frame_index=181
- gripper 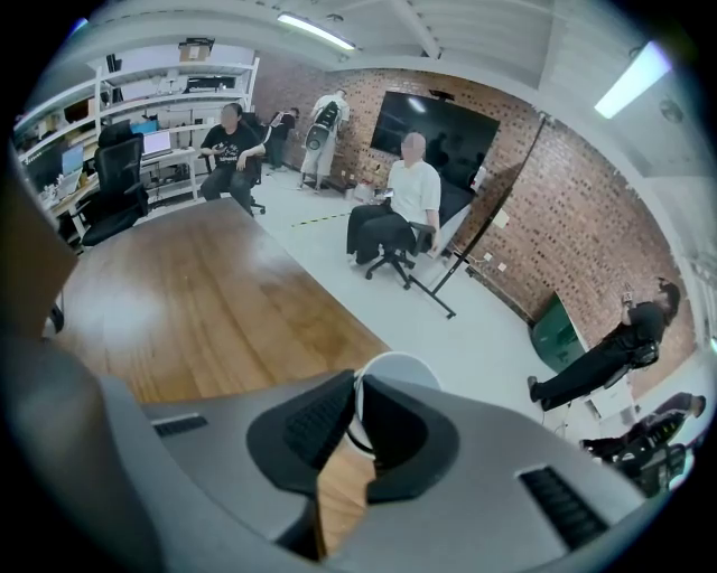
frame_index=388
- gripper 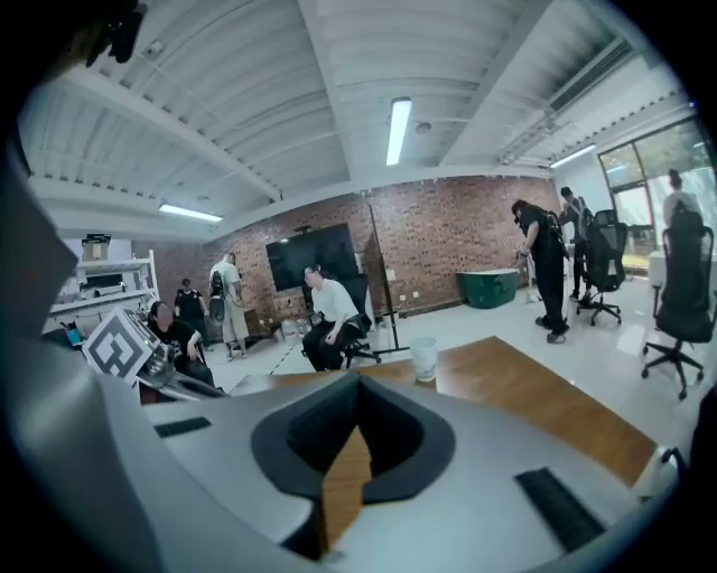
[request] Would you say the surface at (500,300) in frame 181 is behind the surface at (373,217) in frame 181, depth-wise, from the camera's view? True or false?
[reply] true
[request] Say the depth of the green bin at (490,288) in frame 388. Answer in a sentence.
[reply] The depth is 2.19 m.
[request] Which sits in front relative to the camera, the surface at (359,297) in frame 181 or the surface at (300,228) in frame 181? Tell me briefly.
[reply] The surface at (359,297) in frame 181.
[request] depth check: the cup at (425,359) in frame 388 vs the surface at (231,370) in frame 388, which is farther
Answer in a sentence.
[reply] The more distant is the surface at (231,370) in frame 388.
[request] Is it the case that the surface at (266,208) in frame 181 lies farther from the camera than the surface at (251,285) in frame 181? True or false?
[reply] true
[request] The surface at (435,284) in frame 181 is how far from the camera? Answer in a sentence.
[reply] The camera is 1.72 m from the surface at (435,284) in frame 181.
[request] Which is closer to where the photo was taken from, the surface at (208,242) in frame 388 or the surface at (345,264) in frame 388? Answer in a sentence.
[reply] The surface at (345,264) in frame 388 is closer.
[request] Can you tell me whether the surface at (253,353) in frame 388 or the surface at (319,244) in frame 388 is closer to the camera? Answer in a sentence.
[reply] It's the surface at (319,244) in frame 388.
